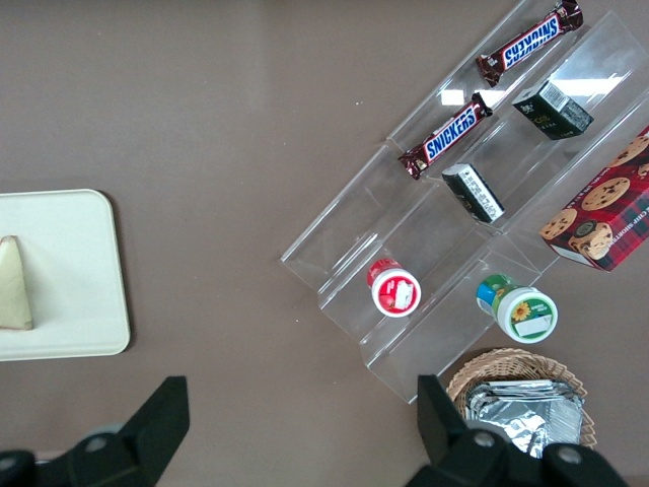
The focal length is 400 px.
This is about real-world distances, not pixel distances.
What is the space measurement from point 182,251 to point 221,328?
132mm

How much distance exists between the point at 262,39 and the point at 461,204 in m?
0.353

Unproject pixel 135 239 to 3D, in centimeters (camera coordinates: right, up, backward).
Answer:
(-28.9, 0.1, -59.8)

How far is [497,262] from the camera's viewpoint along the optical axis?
55.7 centimetres

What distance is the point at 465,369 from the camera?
0.601 meters

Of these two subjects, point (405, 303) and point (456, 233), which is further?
point (456, 233)

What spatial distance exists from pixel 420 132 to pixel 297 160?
0.582 ft

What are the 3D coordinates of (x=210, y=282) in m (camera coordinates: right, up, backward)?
(-0.181, -0.063, -0.606)

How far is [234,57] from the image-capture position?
556 mm

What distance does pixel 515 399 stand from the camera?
1.881 ft

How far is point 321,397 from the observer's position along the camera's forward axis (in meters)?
0.635

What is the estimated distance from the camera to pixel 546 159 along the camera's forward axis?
1.849 feet

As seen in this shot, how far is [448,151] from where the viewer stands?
56.0 cm

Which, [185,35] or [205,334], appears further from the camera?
[205,334]

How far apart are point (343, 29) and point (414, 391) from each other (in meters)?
0.499

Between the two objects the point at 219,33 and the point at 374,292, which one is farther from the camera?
the point at 219,33

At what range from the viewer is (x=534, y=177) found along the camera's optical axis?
0.567 meters

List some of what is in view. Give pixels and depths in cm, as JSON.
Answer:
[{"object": "tray", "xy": [71, 275], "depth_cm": 61.0}]
